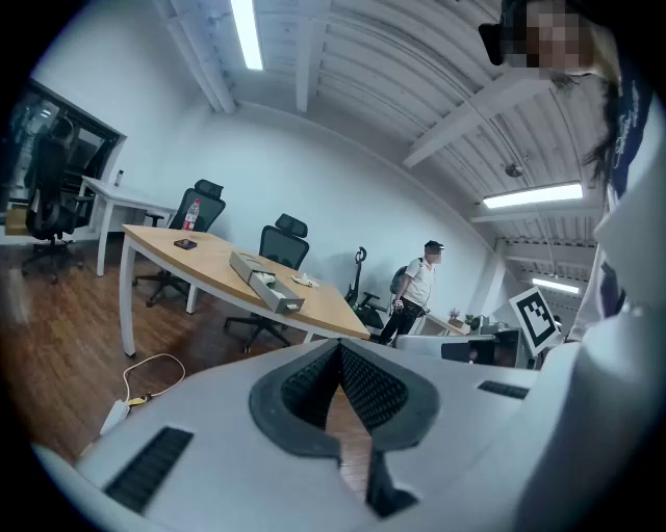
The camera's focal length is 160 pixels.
[INFO] z offset point x=245, y=158 from point x=253, y=354: 2.2 feet
[INFO] z offset point x=311, y=183 from point x=211, y=318: 2.5 feet
[INFO] z offset point x=460, y=178 from point x=238, y=343: 3.1 feet
[INFO] point x=238, y=343 / point x=311, y=183 distance: 6.7 feet
[INFO] depth of point x=195, y=297: 3.6 feet
